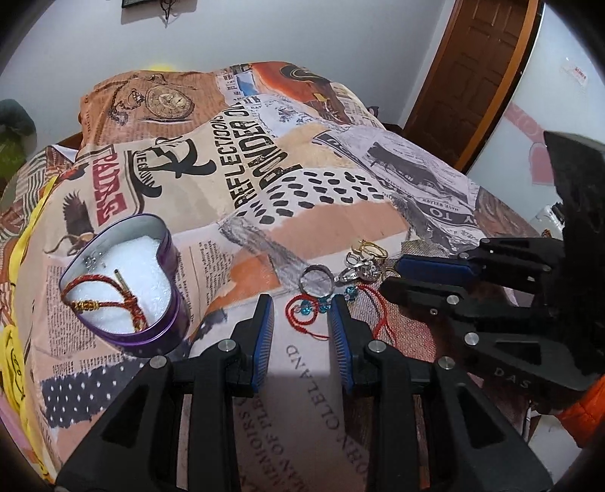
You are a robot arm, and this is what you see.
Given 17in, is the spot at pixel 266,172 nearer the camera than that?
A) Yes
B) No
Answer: A
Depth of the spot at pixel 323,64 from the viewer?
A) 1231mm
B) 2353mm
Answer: A
